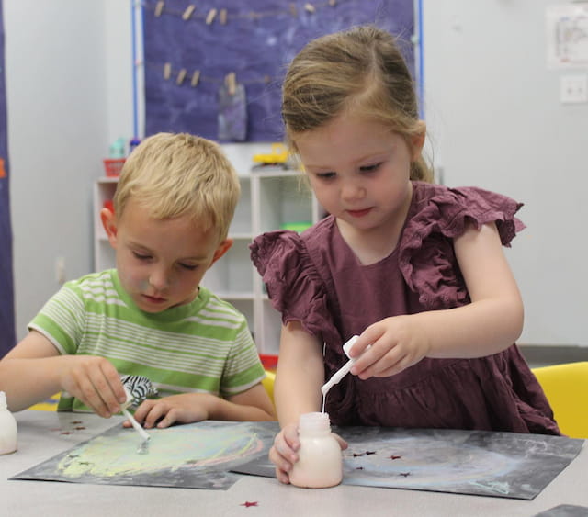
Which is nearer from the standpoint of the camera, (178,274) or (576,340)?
(178,274)

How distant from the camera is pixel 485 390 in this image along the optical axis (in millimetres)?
1045

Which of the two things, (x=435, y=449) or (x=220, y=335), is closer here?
(x=435, y=449)

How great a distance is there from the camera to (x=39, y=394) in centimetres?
109

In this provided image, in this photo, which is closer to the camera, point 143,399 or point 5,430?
point 5,430

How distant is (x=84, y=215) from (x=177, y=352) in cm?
295

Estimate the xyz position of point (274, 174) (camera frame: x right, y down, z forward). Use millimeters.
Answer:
(-93, -394, 3684)

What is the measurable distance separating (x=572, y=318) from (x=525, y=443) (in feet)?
8.59

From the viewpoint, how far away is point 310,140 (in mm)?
919

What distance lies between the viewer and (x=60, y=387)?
106 cm

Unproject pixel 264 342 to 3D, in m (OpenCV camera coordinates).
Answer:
(-0.14, 0.41, 3.75)

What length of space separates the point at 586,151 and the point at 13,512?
3041mm

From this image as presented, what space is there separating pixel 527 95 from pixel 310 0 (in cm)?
126

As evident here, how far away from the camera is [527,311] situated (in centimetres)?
334

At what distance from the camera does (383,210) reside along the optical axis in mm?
948

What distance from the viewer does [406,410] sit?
1.04 metres

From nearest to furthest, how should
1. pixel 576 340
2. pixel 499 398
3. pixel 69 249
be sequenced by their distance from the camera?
pixel 499 398 → pixel 576 340 → pixel 69 249

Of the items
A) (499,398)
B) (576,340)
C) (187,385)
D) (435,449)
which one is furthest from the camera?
(576,340)

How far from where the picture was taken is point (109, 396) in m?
0.98

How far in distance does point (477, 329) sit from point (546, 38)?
9.21 feet

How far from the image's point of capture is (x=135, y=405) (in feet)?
3.94

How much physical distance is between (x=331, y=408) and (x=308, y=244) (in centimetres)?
23

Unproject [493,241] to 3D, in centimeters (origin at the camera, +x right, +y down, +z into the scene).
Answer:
(25, -2, 97)
